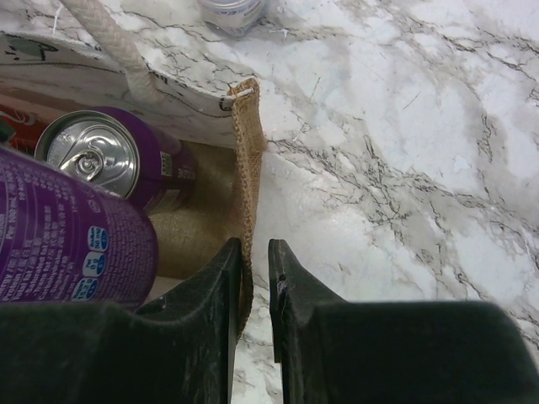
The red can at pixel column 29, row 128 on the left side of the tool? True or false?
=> True.
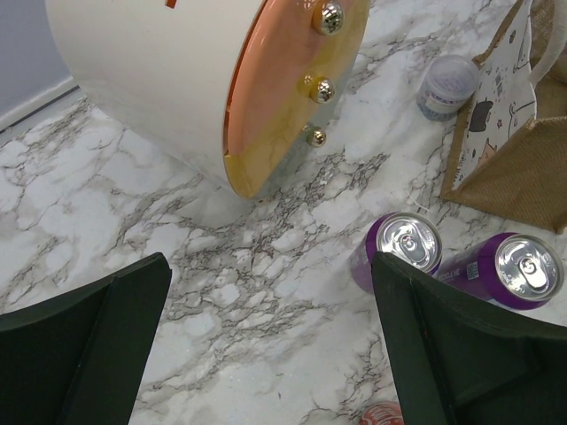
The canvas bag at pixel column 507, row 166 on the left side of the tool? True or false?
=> False.
